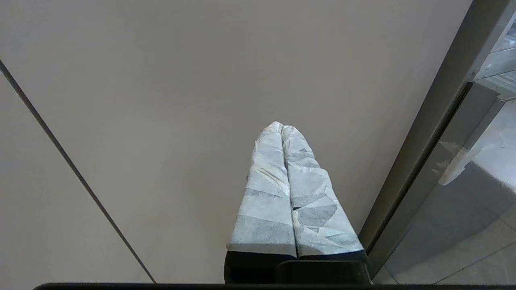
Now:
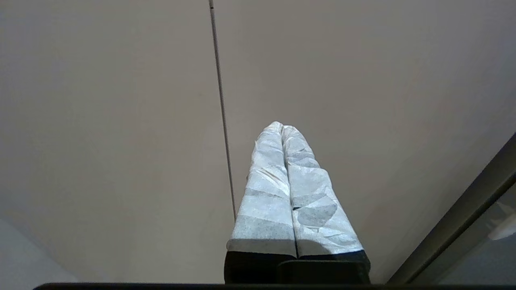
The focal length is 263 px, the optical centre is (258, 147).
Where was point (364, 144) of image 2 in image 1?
[289, 92]
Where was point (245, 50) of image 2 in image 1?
out of view
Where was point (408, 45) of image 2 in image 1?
out of view
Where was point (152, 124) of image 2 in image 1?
out of view
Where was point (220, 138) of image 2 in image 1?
[32, 118]
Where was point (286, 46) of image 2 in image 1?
out of view
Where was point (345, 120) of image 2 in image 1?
[252, 52]
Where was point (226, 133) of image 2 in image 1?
[42, 108]
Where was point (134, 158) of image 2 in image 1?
out of view
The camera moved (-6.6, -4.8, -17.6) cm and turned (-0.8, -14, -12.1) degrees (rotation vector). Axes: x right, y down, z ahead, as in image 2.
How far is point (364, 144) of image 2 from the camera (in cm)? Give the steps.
Same point in image 1: (289, 92)
Lens distortion: small
Corrected for the turn = (289, 92) rotated by (0.8, 14, 12.1) degrees = (370, 100)
Parallax in y = 100 - 144 = -44 px
Pixels from centre = 100 - 147 = -47 px
Depth = (focal length * move down - pixels from centre * move ahead) / parallax = (263 * (-4.8) - (-47) * (-17.6)) / (-44) = (-1262.4 - 827.2) / (-44) = -2089.6 / (-44) = 47.5 cm
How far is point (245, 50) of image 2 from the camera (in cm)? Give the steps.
Same point in image 1: out of view, so can't triangulate
Depth ≈ 34.8 cm
